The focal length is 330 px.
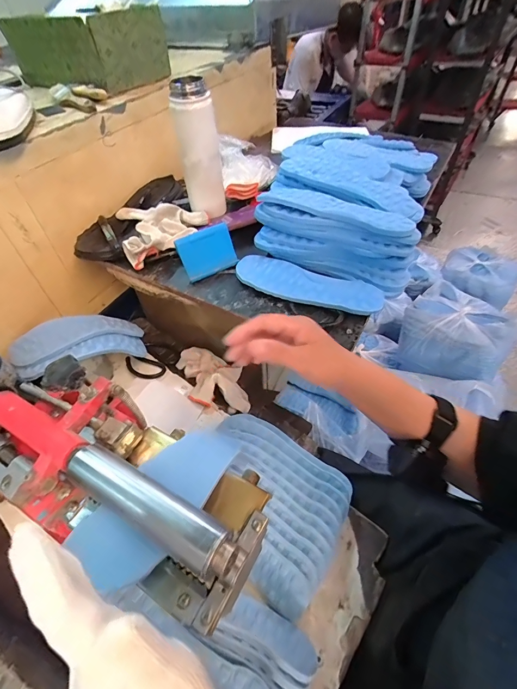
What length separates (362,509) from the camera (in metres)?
0.515

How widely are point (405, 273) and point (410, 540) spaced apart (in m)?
0.395

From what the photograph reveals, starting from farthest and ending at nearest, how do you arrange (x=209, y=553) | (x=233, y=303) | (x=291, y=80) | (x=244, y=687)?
(x=291, y=80)
(x=233, y=303)
(x=244, y=687)
(x=209, y=553)

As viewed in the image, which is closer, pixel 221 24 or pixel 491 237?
pixel 221 24

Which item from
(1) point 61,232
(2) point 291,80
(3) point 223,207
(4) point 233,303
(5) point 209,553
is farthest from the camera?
(2) point 291,80

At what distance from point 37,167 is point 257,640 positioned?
73.9cm

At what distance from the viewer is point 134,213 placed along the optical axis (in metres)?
0.659

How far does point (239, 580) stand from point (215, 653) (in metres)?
0.151

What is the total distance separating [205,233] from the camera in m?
0.581

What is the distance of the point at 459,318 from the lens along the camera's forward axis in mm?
1049

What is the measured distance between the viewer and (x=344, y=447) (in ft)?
2.715

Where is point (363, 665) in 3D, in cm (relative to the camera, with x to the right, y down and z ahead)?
(12.4, 37.9, 39.4)

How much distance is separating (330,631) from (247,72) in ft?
4.271

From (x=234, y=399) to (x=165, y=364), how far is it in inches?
6.87

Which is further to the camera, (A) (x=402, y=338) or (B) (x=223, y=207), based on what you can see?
(A) (x=402, y=338)

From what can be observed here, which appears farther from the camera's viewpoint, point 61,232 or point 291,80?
point 291,80

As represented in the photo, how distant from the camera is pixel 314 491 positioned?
0.484 m

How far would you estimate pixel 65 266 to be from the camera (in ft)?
2.146

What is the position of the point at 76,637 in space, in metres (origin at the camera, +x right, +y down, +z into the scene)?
(-0.096, 0.155, 0.176)

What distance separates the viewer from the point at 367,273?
0.550m

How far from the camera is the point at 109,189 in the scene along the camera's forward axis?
2.241ft

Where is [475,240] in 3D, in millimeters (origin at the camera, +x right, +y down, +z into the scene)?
(1426, -684, 2186)

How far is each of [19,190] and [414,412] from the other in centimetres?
66.7
